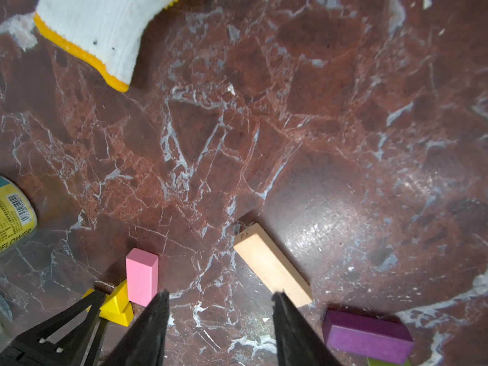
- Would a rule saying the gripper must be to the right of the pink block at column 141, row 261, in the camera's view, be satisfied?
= yes
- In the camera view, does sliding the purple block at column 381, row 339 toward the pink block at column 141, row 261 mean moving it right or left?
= left
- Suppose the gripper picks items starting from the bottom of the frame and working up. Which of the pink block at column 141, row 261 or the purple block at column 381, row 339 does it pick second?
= the pink block
